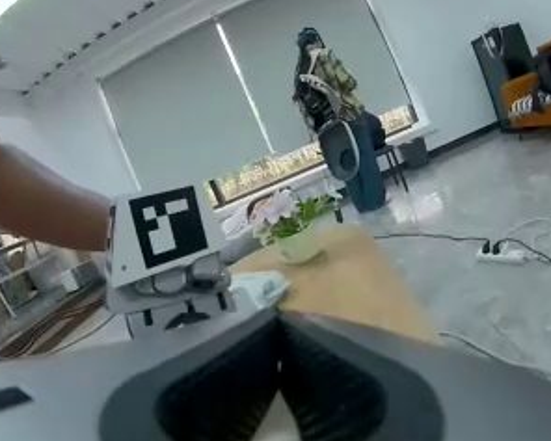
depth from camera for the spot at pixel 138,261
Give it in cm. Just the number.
20.9
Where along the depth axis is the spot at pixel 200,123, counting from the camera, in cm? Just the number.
337.2
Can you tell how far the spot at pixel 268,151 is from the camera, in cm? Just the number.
340.8
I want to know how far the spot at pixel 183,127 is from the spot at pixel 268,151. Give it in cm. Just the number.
116.8
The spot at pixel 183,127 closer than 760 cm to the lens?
yep
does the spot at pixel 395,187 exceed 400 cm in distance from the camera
nope
